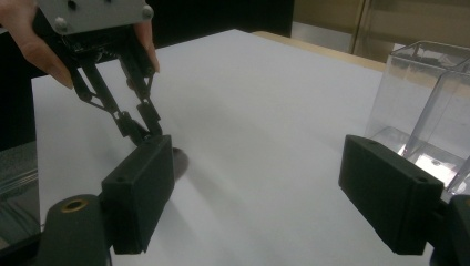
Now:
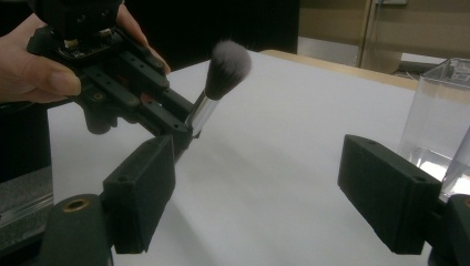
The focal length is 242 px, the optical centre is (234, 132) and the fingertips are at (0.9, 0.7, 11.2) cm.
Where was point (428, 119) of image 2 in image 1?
[395, 97]
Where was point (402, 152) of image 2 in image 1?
[371, 129]
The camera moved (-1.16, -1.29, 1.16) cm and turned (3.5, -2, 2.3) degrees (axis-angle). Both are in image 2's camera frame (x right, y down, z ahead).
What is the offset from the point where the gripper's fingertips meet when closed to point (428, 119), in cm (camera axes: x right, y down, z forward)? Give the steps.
Match in image 1: (395, 97)
Lens distortion: small
Without the rotation = (395, 97) rotated by (-3.5, 2, -2.3) degrees = (405, 105)
Disparity in x = 405 - 428 = -23 px
Pixels from centre = 405 - 234 = 171 px
Depth = (focal length * move right - pixels from centre * move ahead) / disparity = (242 * (-1.16) - 171 * 1.16) / (-23) = (-280.72 - 198.36) / (-23) = -479.08 / (-23) = 20.8 cm
Right of the camera: about 16.8 cm
Down from the camera: about -1.2 cm
Offset = (right, down, depth) - fingertips = (16.8, -1.2, 20.8) - (0.9, 0.7, 11.2) = (15.9, -1.9, 9.6) cm
Is that point where the fingertips would close? no
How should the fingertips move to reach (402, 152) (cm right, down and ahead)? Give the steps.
Match in image 1: (371, 129)
Lens distortion: small, but the point shifts too little to triangulate reliably
Depth by eye: about 23.3 cm
Right of the camera: about 16.4 cm
Down from the camera: about 1.9 cm
Offset = (right, down, depth) - fingertips = (16.4, 1.9, 23.3) - (0.9, 0.7, 11.2) = (15.5, 1.2, 12.1) cm
Is that point where the fingertips would close? no
